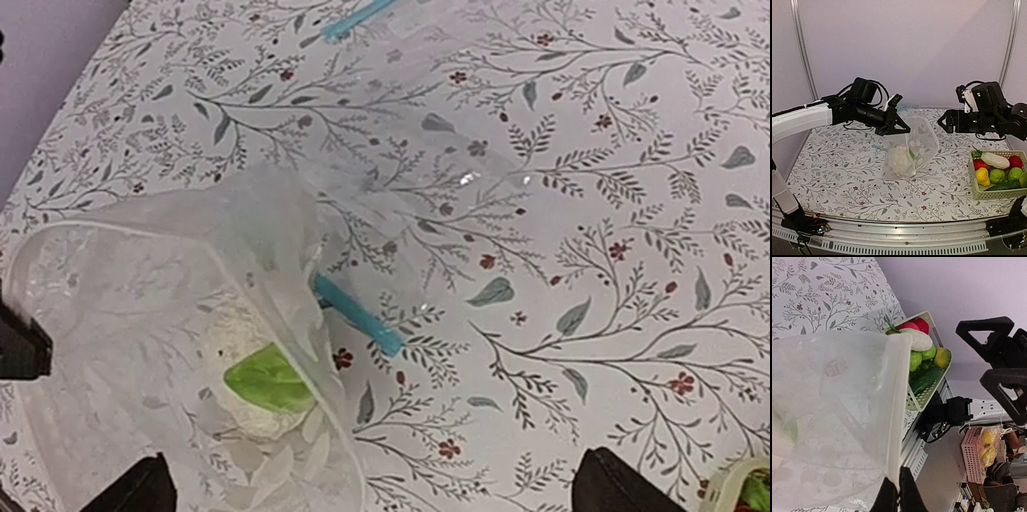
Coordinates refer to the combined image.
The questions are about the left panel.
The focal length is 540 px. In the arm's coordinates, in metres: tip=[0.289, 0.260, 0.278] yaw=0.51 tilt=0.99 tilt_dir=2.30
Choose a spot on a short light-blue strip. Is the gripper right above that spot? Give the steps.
Short light-blue strip: pixel (357, 316)
Spot straight below the gripper: (507, 481)
Offset right in the picture: about -0.101 m
Offset up in the picture: about 0.130 m
Picture right, in the arm's axes = (cos(yaw), sin(yaw)) = (cos(0.51), sin(0.51)) = (0.873, 0.488)
Picture up, in the arm's axes = (-sin(yaw), cos(yaw)) = (-0.488, 0.873)
Move = offset right * picture right + offset up * picture up = -0.101 * (0.873, 0.488) + 0.130 * (-0.488, 0.873) = (-0.152, 0.064) m
New position = tip + move = (0.289, 0.260) + (-0.152, 0.064) = (0.137, 0.324) m
Distance to move = sqrt((-0.152)^2 + 0.064^2) = 0.165 m
Lined up (within 0.02 m)? 0.165 >= 0.02, so no
